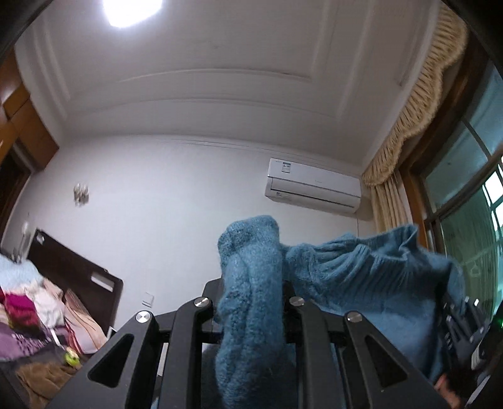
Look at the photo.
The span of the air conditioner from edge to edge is 0.32 meters.
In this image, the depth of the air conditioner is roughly 1.40 meters.
